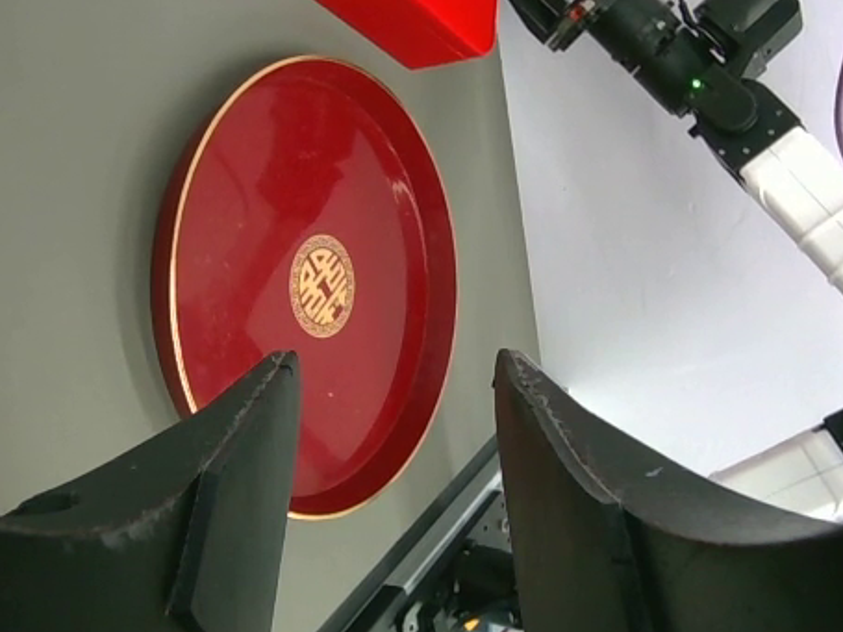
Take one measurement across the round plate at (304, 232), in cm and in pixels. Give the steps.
Physical span ≈ 29.0 cm
Edges: (303, 58), (303, 516)
Span in the image = 516 - 58 = 458 px
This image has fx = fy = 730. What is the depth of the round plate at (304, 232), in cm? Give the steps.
Distance = focal length · physical span / span in the image = 730 · 29.0 / 458 = 46.2 cm
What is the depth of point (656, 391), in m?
0.827
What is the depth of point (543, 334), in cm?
87.9
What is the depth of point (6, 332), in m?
0.318
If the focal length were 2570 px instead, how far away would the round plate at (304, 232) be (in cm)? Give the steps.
Distance = focal length · physical span / span in the image = 2570 · 29.0 / 458 = 162.7 cm
